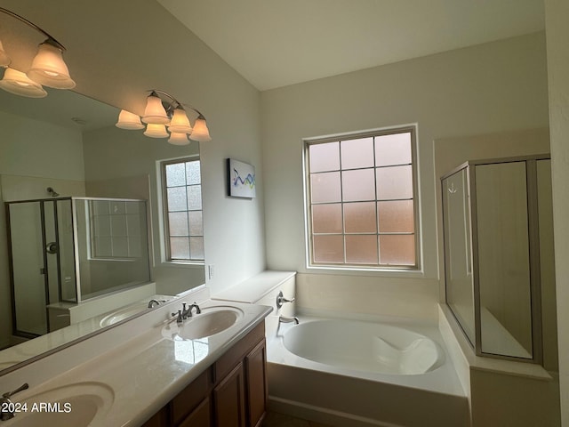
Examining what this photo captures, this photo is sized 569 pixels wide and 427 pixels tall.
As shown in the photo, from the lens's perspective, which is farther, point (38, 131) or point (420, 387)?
point (420, 387)

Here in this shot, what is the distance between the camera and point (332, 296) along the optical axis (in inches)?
106

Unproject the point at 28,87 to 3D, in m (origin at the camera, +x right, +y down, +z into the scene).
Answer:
(-1.03, -0.50, 1.04)

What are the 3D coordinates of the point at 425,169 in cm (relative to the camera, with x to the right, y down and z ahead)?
(129, -40, 238)

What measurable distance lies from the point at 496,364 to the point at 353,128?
83.8 inches

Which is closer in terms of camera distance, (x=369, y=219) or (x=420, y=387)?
(x=420, y=387)

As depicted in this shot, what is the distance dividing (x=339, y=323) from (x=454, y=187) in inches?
64.0

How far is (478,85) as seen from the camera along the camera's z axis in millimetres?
2236

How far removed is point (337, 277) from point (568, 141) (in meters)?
2.30

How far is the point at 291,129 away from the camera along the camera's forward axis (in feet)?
9.32

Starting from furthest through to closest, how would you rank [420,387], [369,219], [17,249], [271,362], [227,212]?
1. [369,219]
2. [227,212]
3. [271,362]
4. [420,387]
5. [17,249]

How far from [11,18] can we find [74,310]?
3.98 ft

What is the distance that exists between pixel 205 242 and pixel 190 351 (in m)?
0.91

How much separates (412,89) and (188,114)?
2.02 m

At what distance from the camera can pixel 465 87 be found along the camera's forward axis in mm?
2273

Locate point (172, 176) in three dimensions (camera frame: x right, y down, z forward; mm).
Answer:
(-757, -250, 1758)

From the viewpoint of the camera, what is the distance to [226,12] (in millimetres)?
1796

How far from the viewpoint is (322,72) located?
8.53ft

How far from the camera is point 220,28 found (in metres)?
1.94

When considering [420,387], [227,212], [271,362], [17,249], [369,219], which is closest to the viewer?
[17,249]

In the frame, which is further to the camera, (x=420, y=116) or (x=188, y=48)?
(x=420, y=116)

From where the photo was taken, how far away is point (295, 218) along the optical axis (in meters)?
2.83

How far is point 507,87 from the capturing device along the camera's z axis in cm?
217
